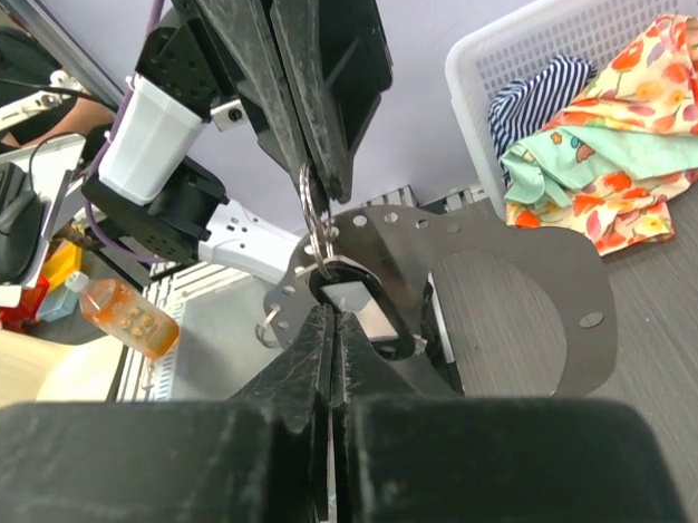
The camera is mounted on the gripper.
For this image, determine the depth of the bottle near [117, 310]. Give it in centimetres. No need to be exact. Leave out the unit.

76

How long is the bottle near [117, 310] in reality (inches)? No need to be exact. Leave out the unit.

8

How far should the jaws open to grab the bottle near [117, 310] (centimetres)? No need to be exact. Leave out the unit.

8

